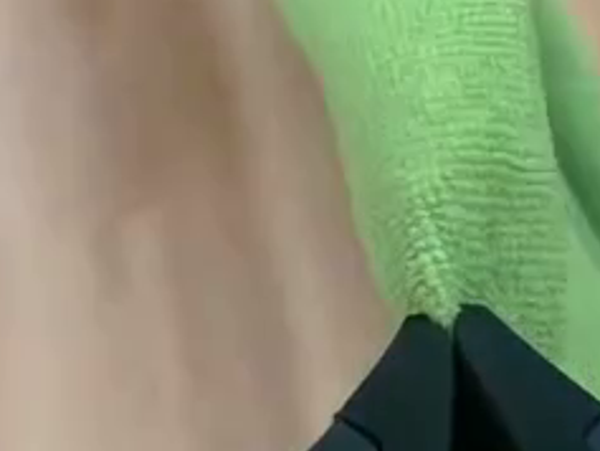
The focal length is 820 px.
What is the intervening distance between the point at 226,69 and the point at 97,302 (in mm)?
90

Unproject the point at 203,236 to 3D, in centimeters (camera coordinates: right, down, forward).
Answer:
(-3.0, 0.4, 26.8)

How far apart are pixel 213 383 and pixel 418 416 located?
18.4cm

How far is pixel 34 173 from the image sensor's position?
0.285 meters

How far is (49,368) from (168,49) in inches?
4.55

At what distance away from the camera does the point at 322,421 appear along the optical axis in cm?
24.2

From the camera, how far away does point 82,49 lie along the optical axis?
29.9 centimetres

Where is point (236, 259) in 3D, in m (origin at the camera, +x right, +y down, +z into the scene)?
(-0.019, 0.011, 0.263)

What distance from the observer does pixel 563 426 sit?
2.80 inches

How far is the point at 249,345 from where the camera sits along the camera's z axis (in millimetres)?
254

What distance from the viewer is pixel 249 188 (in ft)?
0.889

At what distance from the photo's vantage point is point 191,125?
282mm

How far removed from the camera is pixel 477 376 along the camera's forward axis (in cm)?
8.4

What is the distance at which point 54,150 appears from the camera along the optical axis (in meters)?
0.287

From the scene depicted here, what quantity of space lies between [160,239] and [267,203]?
3.6 cm

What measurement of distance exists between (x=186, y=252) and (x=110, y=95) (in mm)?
66

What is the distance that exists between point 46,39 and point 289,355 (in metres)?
0.148

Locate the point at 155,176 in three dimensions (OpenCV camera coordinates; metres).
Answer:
(-0.047, -0.016, 0.278)
